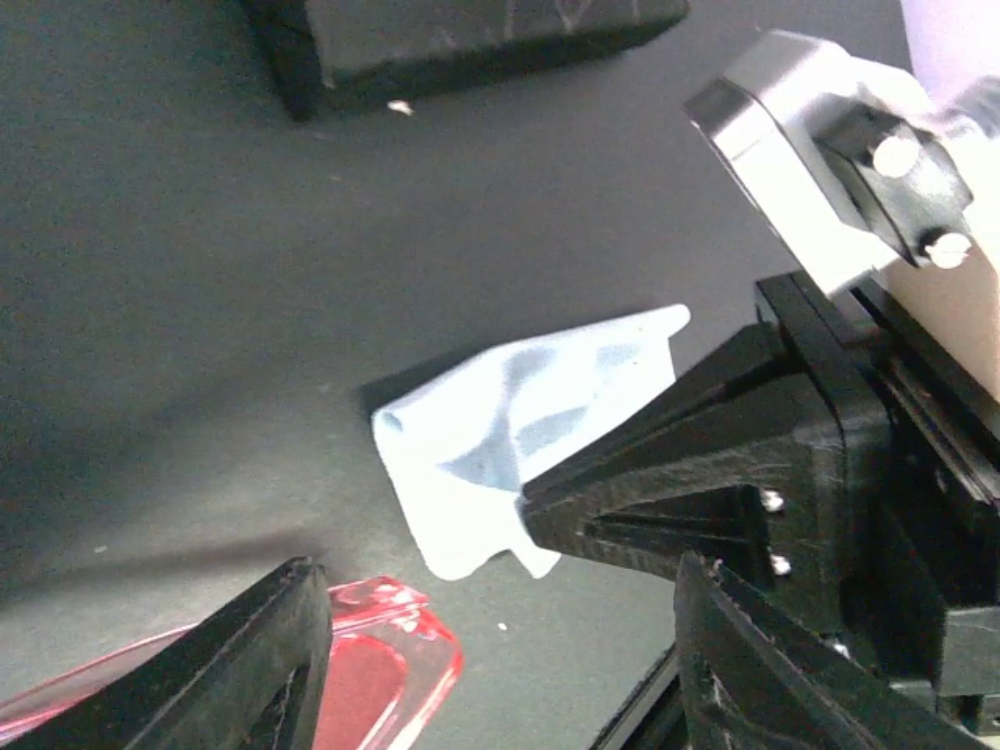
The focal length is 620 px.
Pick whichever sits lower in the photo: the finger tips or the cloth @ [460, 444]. The finger tips
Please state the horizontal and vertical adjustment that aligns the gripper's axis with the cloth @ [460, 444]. Left 0.014 m, down 0.027 m
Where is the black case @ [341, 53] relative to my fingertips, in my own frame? Left 0.038 m, up 0.078 m, forward 0.084 m
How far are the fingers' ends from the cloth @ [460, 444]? 0.093 m
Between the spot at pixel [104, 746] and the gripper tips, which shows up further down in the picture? The spot at pixel [104, 746]
